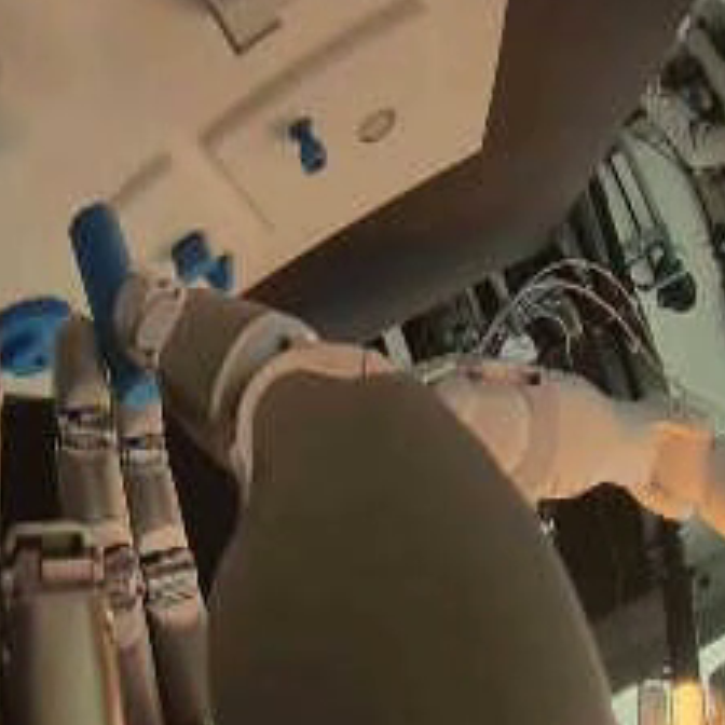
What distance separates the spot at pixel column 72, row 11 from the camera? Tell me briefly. 10.8 cm or so.
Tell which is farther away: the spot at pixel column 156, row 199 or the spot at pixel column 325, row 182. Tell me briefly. Probably the spot at pixel column 325, row 182.
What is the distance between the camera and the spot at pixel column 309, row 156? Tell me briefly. 21.3 cm from the camera.
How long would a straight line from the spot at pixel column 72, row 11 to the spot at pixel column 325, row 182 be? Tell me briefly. Roughly 18.4 cm.
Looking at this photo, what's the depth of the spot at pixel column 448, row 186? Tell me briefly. Approximately 38.4 cm.
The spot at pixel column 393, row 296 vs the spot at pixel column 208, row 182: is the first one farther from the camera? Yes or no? Yes.
